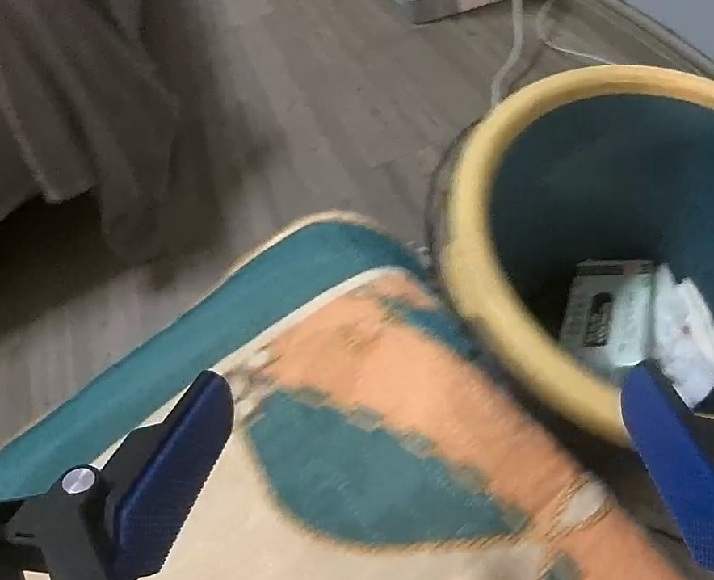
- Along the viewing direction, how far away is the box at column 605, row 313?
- Roughly 36.9 centimetres.
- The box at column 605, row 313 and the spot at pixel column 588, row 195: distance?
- Roughly 9.8 centimetres.
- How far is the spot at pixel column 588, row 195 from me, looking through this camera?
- Roughly 34.8 centimetres.
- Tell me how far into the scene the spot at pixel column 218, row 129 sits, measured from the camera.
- Roughly 77.2 centimetres.
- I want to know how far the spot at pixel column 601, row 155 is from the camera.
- Roughly 31.7 centimetres.
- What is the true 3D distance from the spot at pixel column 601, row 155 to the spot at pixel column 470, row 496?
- Roughly 25.5 centimetres.
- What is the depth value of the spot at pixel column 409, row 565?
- Roughly 19.1 centimetres.
